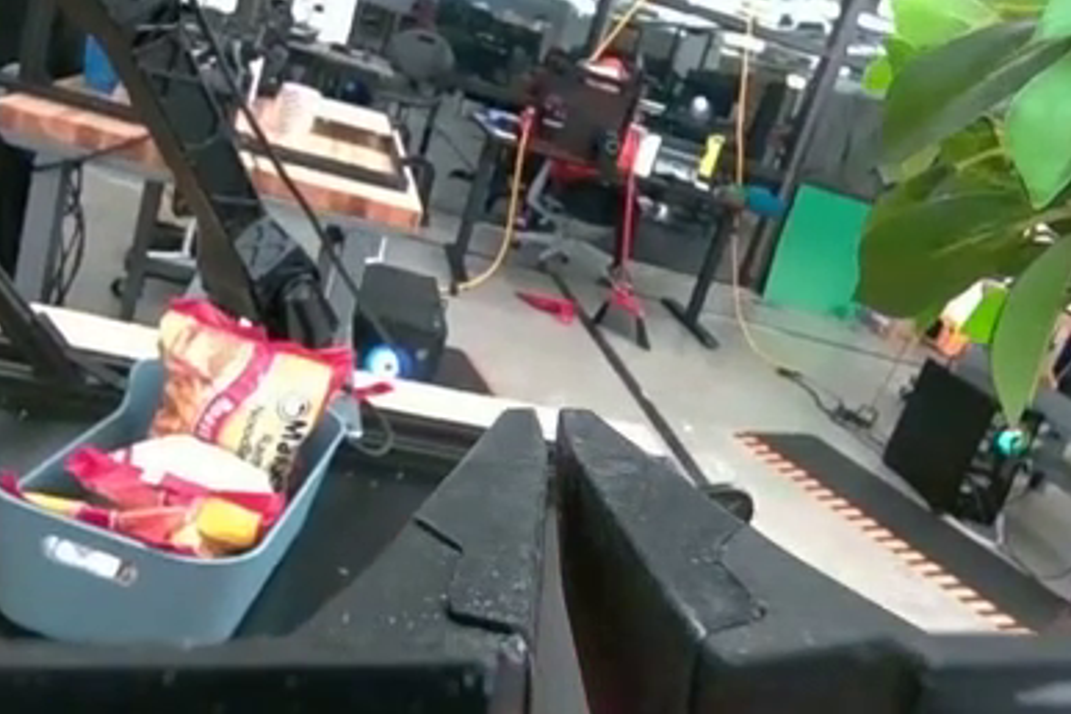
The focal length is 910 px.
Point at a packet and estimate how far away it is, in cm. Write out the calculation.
Position in the image: (253, 383)
Endpoints: (166, 369), (315, 420)
Size in pixels = √((315 - 166)² + (420 - 369)²) = 157 px
Physical size ≈ 9.7 cm
Depth = focal length × physical size / size in pixels = 910 × 9.7 / 157 = 56.2 cm
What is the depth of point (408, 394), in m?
0.834
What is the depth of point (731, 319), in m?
5.209
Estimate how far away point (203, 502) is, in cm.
45.4
